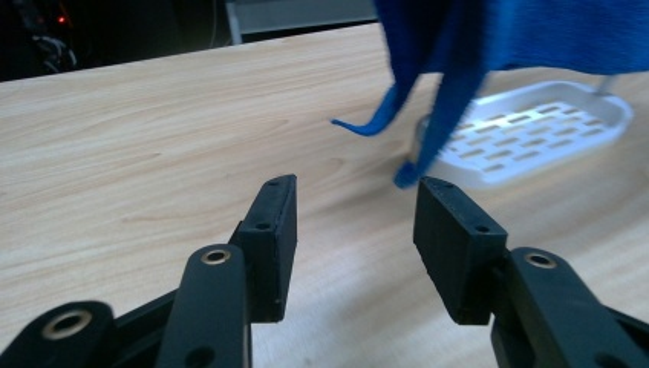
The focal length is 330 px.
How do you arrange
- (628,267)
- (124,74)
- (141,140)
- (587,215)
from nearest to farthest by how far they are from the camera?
(628,267) → (587,215) → (141,140) → (124,74)

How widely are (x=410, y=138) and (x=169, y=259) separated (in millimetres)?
184

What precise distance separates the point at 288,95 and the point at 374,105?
7.7 centimetres

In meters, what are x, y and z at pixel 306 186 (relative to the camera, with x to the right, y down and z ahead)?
(-0.012, 0.001, 0.216)

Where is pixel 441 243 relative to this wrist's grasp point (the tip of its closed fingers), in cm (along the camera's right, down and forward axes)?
(2.0, 0.8, -2.8)

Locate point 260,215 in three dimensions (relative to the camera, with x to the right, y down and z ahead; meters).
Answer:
(-0.015, 0.007, 0.080)

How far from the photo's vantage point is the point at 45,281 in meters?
0.167

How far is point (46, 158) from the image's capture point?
0.238m

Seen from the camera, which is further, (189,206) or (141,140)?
(141,140)

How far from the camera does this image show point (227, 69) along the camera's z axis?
0.340 meters

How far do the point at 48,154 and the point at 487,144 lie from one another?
0.315 m

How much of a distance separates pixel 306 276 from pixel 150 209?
0.108m

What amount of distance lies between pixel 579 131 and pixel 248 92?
10.51 inches

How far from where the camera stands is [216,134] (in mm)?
259

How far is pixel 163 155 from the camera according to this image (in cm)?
23.9

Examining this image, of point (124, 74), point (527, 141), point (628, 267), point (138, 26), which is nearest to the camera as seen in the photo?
point (628, 267)

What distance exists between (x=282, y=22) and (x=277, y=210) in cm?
164.2

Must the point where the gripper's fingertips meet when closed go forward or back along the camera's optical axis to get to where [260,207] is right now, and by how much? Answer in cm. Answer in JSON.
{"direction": "back", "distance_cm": 3.0}

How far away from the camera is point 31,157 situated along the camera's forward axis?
239mm

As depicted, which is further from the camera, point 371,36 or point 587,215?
point 371,36

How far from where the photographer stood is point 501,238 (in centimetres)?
7.0

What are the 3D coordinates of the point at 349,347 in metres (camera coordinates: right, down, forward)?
(0.011, 0.071, 0.144)

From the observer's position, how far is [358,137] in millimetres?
255

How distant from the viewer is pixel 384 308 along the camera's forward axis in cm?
15.6

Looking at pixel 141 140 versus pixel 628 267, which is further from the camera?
pixel 141 140

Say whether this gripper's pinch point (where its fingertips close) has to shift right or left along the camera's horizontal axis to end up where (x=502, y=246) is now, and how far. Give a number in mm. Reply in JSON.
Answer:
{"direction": "right", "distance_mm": 29}

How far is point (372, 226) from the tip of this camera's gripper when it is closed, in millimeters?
83
